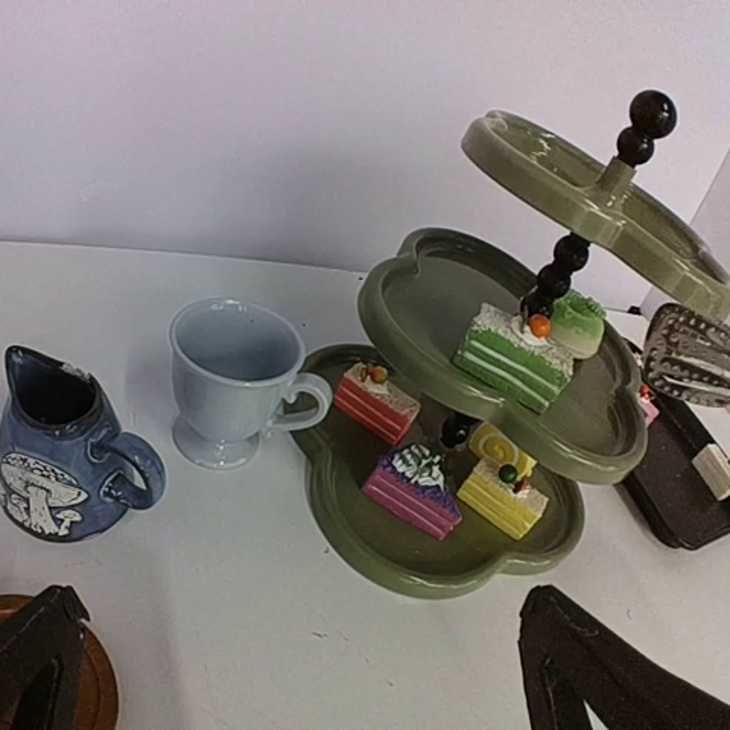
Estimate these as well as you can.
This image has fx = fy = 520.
Pushing the white cup near column 239, row 356 from its right side in the image, would it travel toward the edge or the middle of the photo?
A: the edge
B: the middle
A
If the white cup near column 239, row 356 were moved halfway toward the red-and-white cake near column 368, row 396, would it then be right of the red-and-white cake near column 368, row 396 in the camera's view?
A: yes
B: no
B
Suppose a laser rangefinder on the camera measures both. Which reflection returns later, the green cake near column 523, row 365 or the red-and-white cake near column 368, row 396?
A: the green cake
B: the red-and-white cake
B
From the camera, which is not to the right of the other, the red-and-white cake near column 368, row 396 or the green cake near column 523, row 365?
A: the red-and-white cake
B: the green cake
A
Would a small leftward step of the gripper, as seen by the wrist camera, shrink its side-to-side gap to the green cake near column 523, row 365?
A: yes
B: no
B
